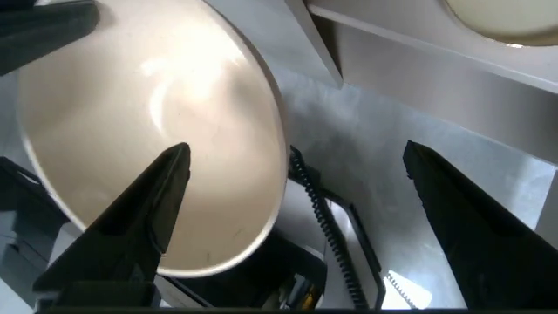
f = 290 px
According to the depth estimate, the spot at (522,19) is 23 cm from the camera.
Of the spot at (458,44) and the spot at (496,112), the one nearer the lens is the spot at (458,44).
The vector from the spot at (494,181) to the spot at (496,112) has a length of 16 cm.
